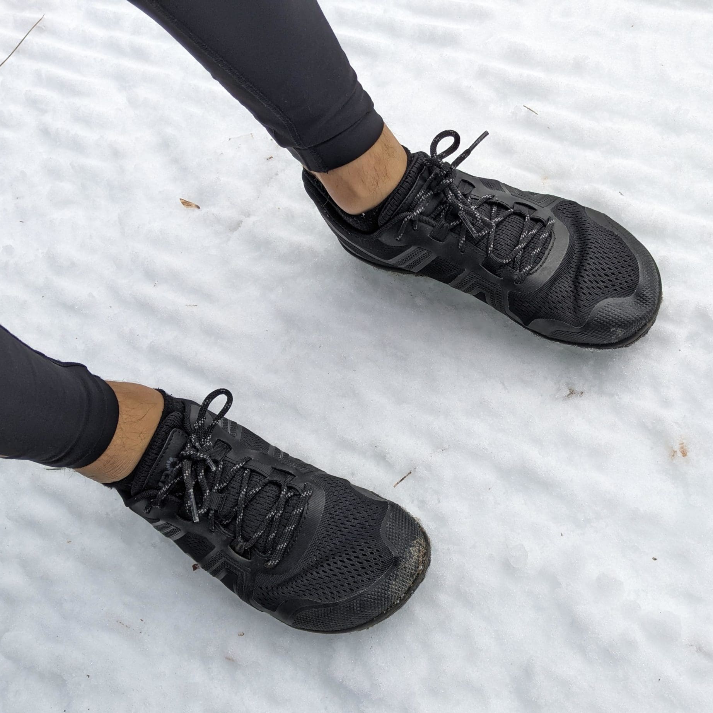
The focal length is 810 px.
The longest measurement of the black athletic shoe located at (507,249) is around 28.2 cm.
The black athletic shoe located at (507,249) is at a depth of 60.2 cm.
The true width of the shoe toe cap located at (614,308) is 8.4 cm.
